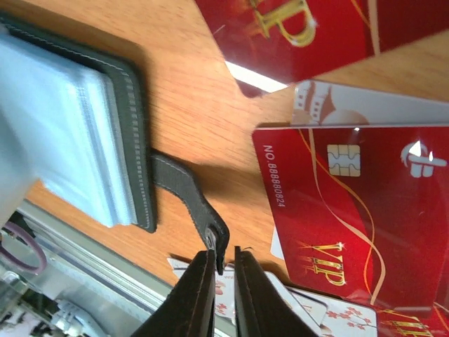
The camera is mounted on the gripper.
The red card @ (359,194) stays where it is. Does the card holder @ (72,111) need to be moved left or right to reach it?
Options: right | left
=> right
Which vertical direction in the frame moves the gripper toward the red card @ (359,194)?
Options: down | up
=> up
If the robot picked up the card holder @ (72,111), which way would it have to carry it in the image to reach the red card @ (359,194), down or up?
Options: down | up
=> down
